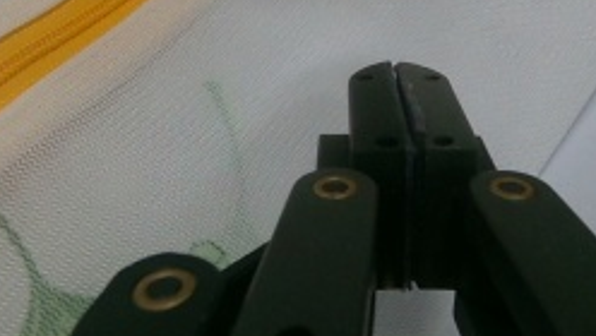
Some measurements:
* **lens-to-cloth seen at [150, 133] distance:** 12.4 cm.
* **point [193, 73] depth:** 12.8 cm.
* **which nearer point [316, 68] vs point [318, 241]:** Point [318, 241].
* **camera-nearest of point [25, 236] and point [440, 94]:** Point [440, 94].
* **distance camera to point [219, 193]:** 12.2 cm.
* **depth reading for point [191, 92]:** 12.7 cm.
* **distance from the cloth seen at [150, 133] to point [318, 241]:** 7.1 cm.
